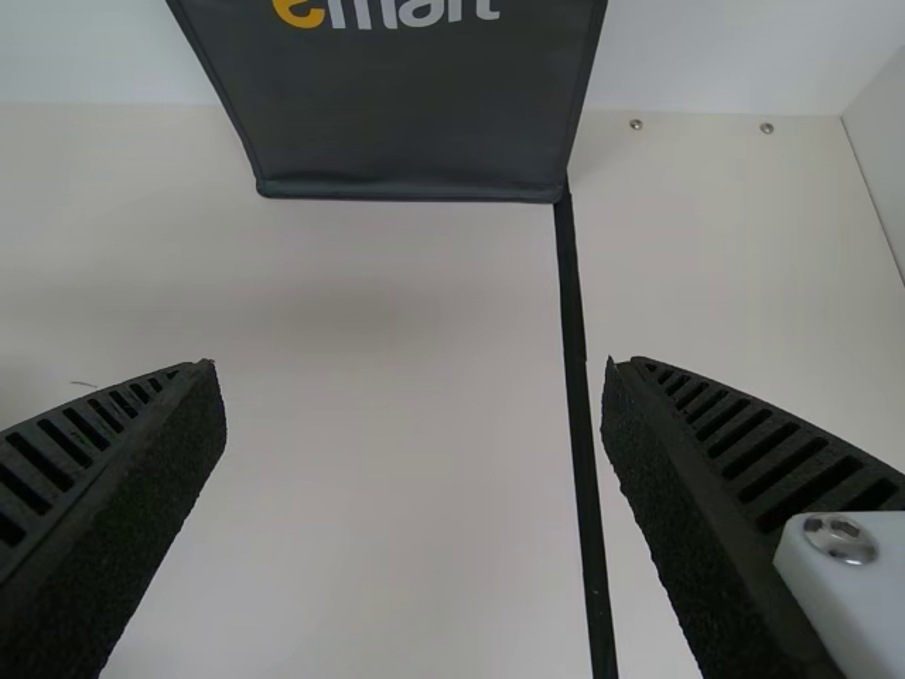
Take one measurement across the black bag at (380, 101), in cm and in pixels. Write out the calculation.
Actual size ≈ 28.6 cm
Edges: (222, 101), (581, 101)
Apparent size = 581 - 222 = 359 px
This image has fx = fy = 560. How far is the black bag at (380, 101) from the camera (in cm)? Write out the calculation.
Depth = focal length · actual size / apparent size = 560 · 28.6 / 359 = 44.6 cm
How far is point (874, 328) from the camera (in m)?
0.486
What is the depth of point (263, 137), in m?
0.475
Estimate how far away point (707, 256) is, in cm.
51.5
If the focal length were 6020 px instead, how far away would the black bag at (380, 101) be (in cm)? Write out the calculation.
Depth = focal length · actual size / apparent size = 6020 · 28.6 / 359 = 479.6 cm
